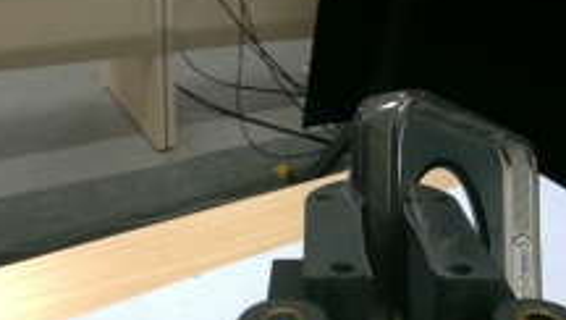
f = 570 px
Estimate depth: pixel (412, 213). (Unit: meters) 0.096m
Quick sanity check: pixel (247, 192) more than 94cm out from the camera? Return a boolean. true
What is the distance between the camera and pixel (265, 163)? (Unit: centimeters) 187.0cm
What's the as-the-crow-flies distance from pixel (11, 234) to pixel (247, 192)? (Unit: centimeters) 63.2cm
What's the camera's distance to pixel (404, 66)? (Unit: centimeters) 146.9cm
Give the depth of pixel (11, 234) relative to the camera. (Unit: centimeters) 148.8cm
